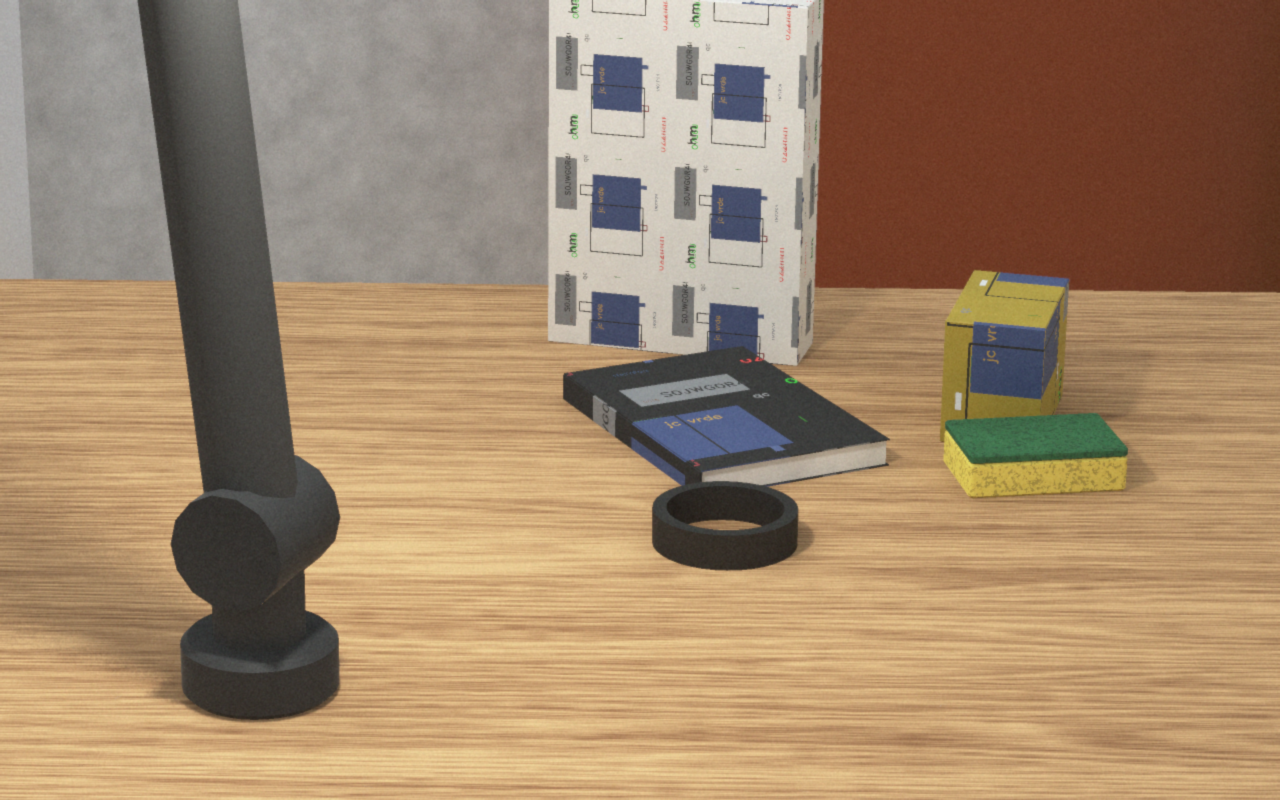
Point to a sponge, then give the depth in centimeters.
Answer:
[1035,455], 218.3 centimeters

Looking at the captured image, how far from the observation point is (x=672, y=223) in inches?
95.37

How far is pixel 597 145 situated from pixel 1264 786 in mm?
831

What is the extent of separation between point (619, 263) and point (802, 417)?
24.1cm

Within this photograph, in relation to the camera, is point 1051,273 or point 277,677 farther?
point 1051,273

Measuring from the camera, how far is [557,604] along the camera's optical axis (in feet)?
6.606

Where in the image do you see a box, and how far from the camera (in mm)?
(1005,347), 2253 mm

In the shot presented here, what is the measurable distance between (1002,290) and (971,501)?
0.670 feet

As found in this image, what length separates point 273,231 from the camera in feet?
16.222

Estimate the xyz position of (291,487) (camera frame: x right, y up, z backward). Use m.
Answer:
(-0.196, -0.049, -1.841)

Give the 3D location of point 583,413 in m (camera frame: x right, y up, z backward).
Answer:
(-0.040, -0.010, -2.332)

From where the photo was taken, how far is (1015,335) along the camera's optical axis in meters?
2.248

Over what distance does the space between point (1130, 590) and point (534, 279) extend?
3.061 m

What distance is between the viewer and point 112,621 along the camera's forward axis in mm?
1981

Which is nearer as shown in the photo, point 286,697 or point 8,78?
point 286,697

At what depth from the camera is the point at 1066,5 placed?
4.309 meters

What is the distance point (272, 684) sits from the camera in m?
1.845

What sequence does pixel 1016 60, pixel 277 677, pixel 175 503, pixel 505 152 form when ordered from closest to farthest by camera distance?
pixel 277 677 < pixel 175 503 < pixel 1016 60 < pixel 505 152

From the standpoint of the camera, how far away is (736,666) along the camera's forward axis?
193.1 cm
